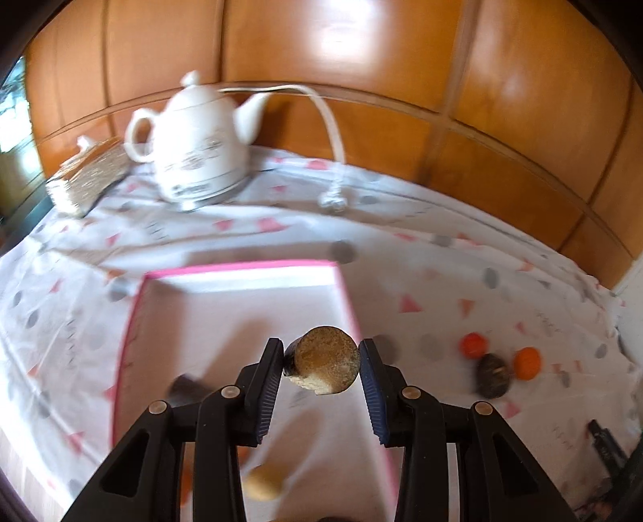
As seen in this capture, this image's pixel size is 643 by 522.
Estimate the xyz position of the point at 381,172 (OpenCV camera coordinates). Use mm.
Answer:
(101, -153, 396)

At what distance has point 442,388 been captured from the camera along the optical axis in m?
0.180

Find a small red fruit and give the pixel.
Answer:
(473,345)

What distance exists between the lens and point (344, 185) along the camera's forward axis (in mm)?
394

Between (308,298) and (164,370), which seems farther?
(308,298)

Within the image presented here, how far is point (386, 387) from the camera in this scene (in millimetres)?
76

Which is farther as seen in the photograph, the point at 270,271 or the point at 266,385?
the point at 270,271

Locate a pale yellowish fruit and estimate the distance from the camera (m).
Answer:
[263,481], 0.100 m

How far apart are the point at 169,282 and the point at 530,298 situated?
482 mm

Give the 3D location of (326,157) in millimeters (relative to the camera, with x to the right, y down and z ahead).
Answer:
(9, -179, 401)

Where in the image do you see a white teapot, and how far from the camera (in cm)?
[199,149], 26.5 cm

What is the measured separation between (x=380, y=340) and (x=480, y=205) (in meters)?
0.343

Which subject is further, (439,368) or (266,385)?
(439,368)

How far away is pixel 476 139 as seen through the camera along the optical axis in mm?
309

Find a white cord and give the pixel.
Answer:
(332,133)

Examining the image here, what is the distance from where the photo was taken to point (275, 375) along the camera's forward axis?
0.091 meters

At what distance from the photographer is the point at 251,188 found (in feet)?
1.188

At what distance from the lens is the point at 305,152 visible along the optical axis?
15.87 inches

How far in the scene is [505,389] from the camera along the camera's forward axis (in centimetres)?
16.5

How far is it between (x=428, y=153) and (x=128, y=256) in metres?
0.459

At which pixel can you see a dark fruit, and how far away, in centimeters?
[493, 375], 17.2 centimeters

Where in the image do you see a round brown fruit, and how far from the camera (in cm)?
(326, 360), 10.2 cm

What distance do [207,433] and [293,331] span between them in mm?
153
